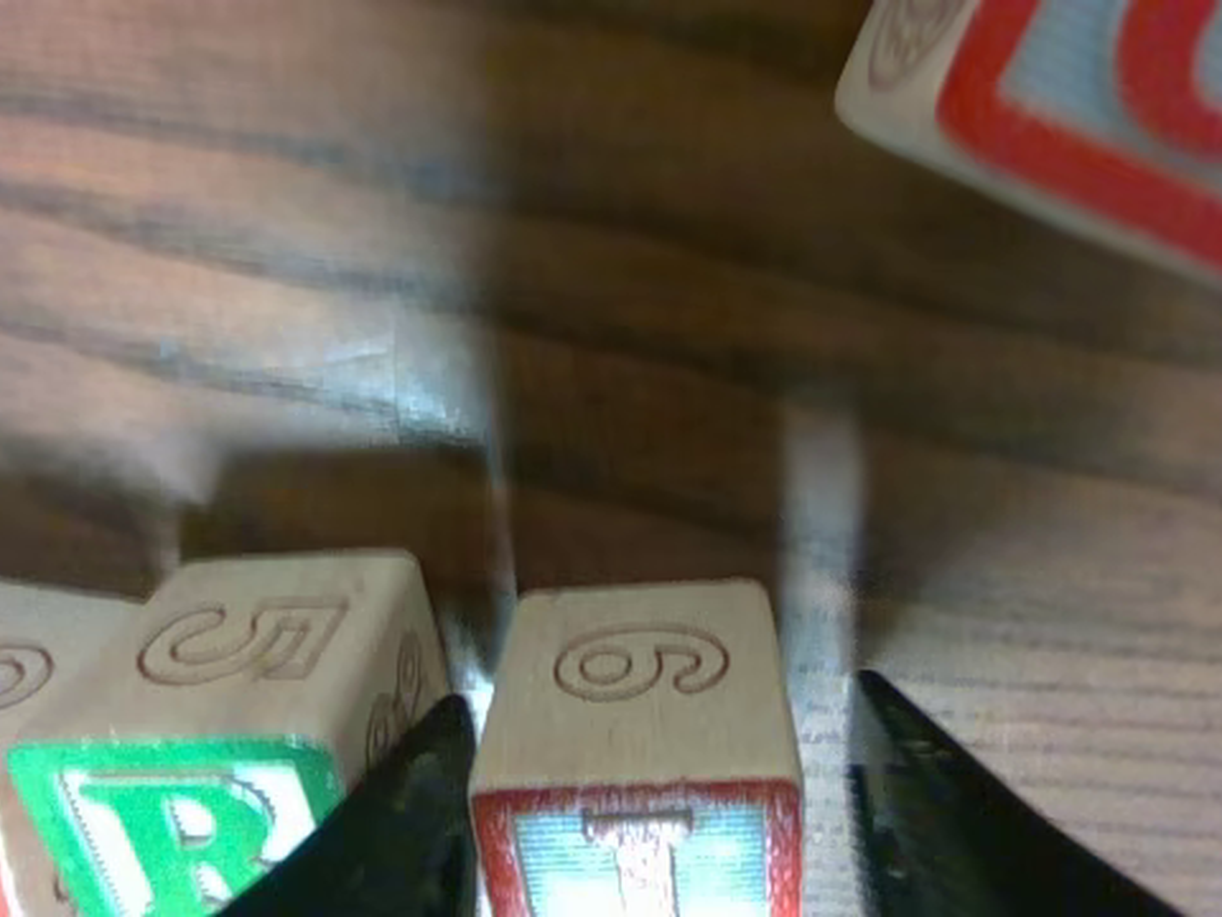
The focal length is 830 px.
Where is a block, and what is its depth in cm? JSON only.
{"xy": [635, 785], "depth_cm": 7.2}
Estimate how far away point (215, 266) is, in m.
0.084
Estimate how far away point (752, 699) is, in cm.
8.1
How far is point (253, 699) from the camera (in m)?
0.075
